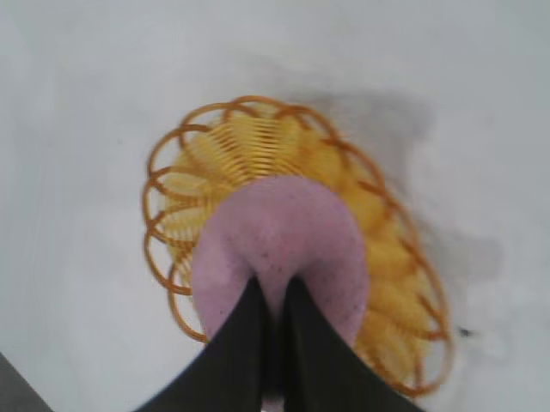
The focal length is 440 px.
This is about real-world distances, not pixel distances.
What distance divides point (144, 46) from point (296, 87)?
0.076 metres

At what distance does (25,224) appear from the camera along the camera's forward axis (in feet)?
0.793

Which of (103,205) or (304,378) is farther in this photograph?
(103,205)

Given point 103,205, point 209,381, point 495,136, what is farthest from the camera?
point 103,205

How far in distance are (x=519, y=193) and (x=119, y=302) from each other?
0.662ft

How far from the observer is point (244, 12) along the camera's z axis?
0.636 feet

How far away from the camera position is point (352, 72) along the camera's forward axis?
0.616ft

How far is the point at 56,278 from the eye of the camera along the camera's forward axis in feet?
0.803

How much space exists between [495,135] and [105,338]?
221mm

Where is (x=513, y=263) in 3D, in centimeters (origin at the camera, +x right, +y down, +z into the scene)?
(10.0, 2.8, 18.9)

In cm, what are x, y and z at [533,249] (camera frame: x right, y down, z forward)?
(10.7, 2.2, 18.6)

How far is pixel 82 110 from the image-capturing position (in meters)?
0.221

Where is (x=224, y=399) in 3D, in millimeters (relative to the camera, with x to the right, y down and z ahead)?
(-8, 31, 68)

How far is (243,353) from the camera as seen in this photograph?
83mm

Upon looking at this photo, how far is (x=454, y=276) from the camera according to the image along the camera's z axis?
0.195 metres

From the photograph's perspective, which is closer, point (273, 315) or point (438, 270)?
point (273, 315)

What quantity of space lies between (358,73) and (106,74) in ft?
0.397

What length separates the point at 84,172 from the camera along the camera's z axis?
22.8 centimetres

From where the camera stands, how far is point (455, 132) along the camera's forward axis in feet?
0.603

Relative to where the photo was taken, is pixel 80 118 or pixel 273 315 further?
pixel 80 118

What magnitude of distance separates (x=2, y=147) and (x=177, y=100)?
0.340 ft

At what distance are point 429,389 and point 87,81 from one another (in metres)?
0.221

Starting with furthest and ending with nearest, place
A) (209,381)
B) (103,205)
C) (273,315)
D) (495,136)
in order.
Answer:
(103,205) → (495,136) → (273,315) → (209,381)
